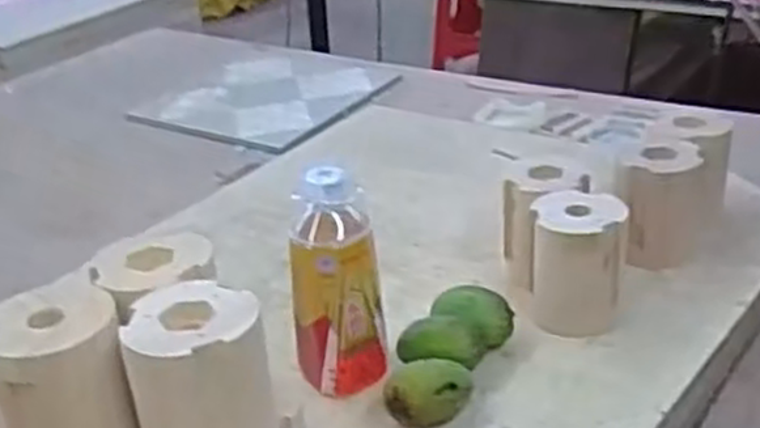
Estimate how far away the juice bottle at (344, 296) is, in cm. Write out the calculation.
Edge pixels: (323, 166), (346, 397)
Actual span ≈ 18.3 cm
Span in the image = √((346 − 323)² + (397 − 166)²) = 232 px
Focal length ≈ 940 px
Depth = focal length × actual span ÷ span in the image = 940 × 18.3 ÷ 232 = 74.1 cm
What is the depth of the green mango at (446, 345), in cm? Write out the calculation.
Edge pixels: (397, 340), (485, 350)
Actual span ≈ 7.3 cm
Span in the image = √((485 − 397)² + (350 − 340)²) = 89 px
Depth = focal length × actual span ÷ span in the image = 940 × 7.3 ÷ 89 = 77.1 cm
